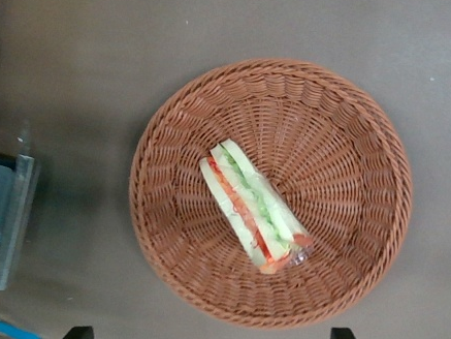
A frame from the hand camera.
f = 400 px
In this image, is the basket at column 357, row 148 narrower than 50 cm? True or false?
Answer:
true
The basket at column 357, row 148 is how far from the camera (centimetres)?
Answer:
about 43.2 cm
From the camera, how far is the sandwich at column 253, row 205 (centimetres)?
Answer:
about 38.1 cm
